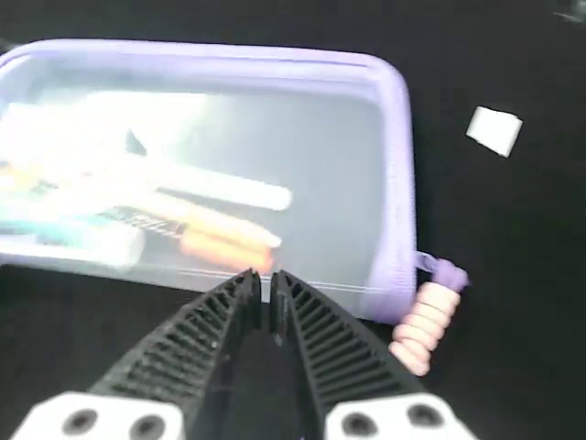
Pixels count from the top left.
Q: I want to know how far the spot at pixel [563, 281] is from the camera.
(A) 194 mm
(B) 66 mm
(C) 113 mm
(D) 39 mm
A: (A)
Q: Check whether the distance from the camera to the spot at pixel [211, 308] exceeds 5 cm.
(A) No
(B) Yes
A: (B)
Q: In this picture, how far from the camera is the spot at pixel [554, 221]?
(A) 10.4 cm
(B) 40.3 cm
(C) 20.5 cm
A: (C)
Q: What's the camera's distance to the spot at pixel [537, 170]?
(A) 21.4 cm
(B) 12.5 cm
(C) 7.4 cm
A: (A)
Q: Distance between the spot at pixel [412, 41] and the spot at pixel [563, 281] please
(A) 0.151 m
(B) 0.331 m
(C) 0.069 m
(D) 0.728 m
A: (A)
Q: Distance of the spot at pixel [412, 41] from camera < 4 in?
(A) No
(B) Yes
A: (A)
